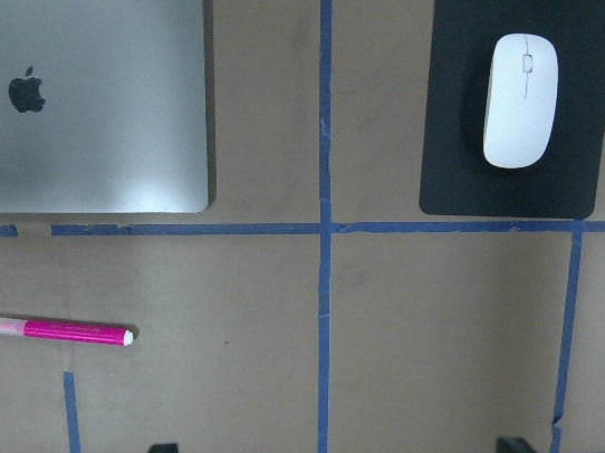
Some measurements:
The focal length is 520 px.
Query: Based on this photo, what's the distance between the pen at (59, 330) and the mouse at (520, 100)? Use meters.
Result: I get 0.462 m.
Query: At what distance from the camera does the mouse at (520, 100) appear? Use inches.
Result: I'd say 17.5 in.
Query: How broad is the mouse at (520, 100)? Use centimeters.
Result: The mouse at (520, 100): about 6.2 cm.
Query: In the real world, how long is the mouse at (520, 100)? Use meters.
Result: around 0.113 m
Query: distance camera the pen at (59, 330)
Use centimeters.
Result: 48.4 cm from the camera.
